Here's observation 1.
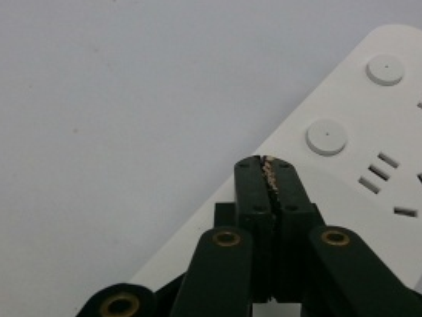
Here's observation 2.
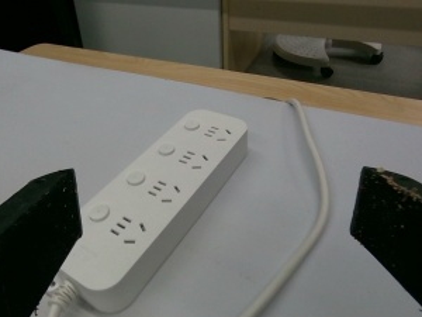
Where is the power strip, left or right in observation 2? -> left
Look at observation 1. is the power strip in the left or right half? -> right
